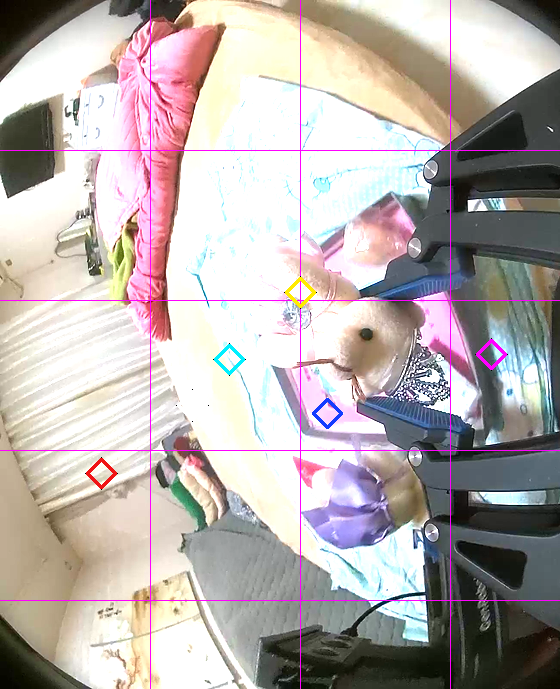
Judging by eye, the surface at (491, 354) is 17.9 centimeters from the camera.
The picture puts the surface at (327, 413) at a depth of 39.3 centimeters.
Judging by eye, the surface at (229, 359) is 64.6 centimeters from the camera.
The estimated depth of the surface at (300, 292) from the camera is 10.4 centimeters.
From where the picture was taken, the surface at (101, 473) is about 199.7 centimeters away.
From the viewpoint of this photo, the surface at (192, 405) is 136.3 centimeters away.
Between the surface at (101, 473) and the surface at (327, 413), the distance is 286.7 centimeters.
